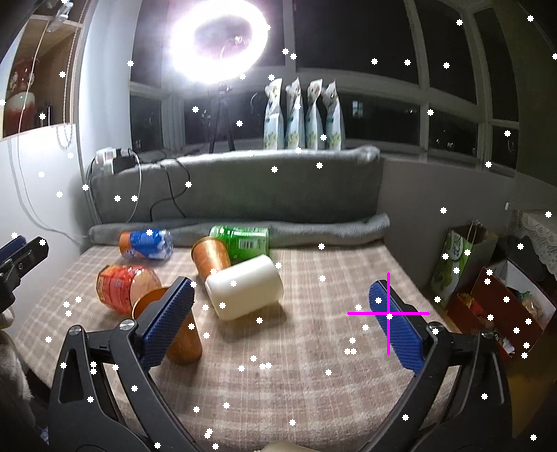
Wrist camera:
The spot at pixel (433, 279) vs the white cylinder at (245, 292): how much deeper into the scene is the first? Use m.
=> 0.314
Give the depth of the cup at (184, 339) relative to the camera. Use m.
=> 0.192
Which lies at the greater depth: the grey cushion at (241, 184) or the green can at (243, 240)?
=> grey cushion
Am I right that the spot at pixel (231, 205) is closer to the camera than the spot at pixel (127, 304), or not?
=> No.
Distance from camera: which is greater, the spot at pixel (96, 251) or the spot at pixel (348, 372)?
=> spot at pixel (96, 251)
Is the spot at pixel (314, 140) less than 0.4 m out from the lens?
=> No.
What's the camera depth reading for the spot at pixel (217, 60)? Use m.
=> 0.449
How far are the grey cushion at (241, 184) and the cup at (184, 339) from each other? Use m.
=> 0.355
